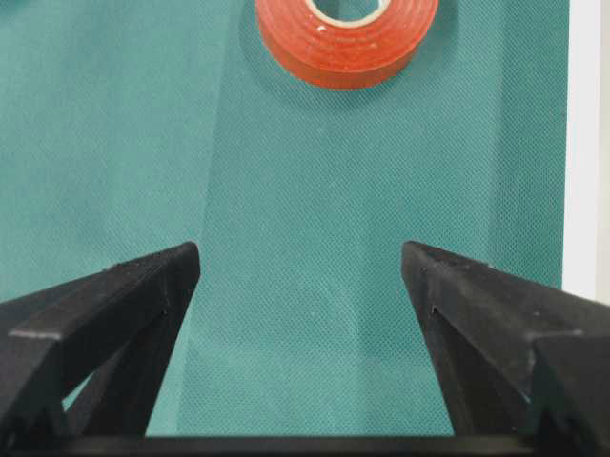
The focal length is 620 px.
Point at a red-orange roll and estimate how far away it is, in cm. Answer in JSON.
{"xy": [329, 52], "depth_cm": 24.3}
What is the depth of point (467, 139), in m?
0.26
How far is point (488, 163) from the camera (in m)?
0.26
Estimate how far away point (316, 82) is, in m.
0.26
